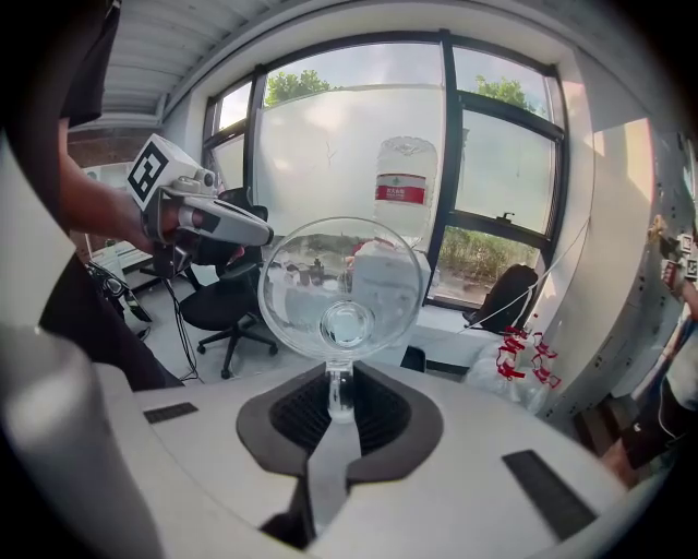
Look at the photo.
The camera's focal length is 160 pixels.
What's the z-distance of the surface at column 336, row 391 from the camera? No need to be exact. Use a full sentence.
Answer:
The estimated depth of the surface at column 336, row 391 from the camera is 0.09 m.
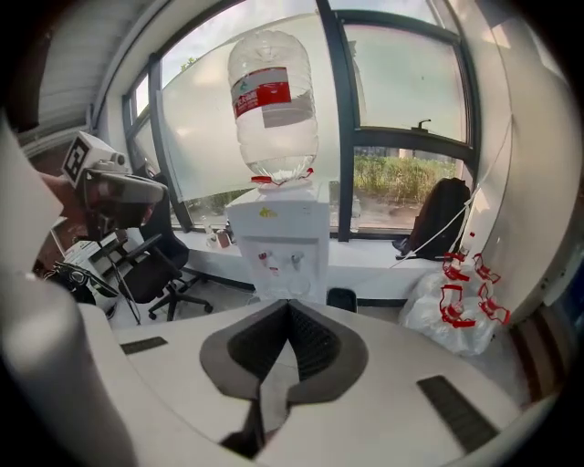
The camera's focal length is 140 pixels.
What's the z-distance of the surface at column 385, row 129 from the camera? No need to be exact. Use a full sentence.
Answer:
The estimated depth of the surface at column 385, row 129 from the camera is 0.58 m.
